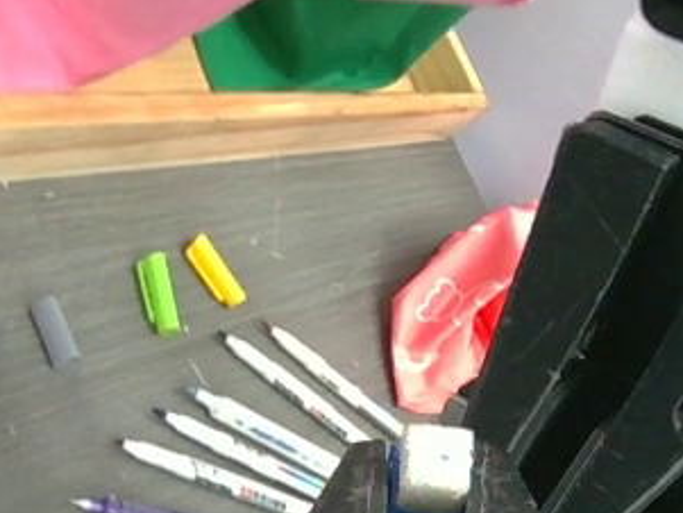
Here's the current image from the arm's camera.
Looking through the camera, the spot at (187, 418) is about 43 centimeters away.
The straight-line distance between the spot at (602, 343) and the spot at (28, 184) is 33 centimeters.
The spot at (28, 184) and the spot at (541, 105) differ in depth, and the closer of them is the spot at (28, 184).
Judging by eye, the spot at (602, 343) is 18 centimeters from the camera.
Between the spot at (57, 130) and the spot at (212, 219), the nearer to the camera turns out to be the spot at (57, 130).
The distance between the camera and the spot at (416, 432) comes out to 12 centimeters.
